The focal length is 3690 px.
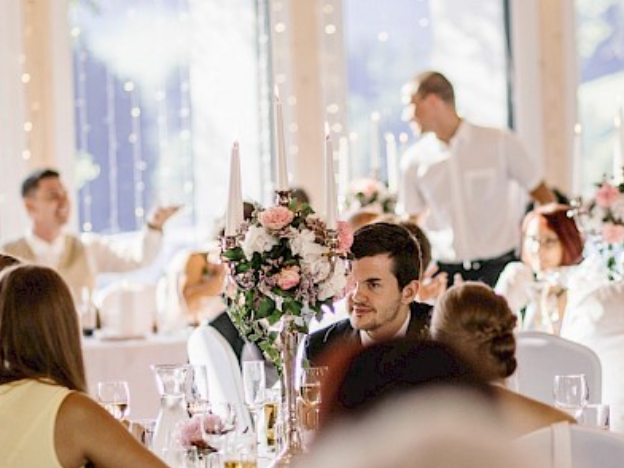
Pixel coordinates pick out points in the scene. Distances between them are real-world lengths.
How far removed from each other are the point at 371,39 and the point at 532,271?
5.70 metres

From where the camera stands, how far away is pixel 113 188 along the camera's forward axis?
19.9m

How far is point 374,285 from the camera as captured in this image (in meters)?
9.76

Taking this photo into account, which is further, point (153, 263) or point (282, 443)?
point (153, 263)

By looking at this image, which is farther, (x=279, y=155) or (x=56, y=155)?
(x=56, y=155)

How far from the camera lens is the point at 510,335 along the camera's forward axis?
317 inches

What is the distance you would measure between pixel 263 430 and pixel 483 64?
1102cm

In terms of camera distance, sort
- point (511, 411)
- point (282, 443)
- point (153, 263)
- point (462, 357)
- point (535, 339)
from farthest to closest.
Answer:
1. point (153, 263)
2. point (535, 339)
3. point (282, 443)
4. point (511, 411)
5. point (462, 357)

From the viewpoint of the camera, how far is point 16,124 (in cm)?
1947

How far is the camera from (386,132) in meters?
20.4

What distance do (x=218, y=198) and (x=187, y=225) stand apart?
26 cm

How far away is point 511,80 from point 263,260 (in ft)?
37.2

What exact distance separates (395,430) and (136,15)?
17.4 meters

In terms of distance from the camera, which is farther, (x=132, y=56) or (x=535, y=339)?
(x=132, y=56)

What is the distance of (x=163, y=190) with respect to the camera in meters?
20.0

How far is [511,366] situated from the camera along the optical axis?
8.21 m

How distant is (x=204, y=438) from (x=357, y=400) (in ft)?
13.0

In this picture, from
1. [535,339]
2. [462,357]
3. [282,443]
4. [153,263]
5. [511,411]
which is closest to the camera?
[462,357]

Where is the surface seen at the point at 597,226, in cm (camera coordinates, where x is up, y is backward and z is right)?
(3, -1556, 120)

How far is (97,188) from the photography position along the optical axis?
782 inches

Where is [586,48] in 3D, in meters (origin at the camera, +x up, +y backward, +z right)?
(1.06, -21.17, 1.57)

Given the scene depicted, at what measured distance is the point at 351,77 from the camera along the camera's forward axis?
67.1 ft

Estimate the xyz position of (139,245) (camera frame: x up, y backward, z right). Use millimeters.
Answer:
(-59, -18312, -855)
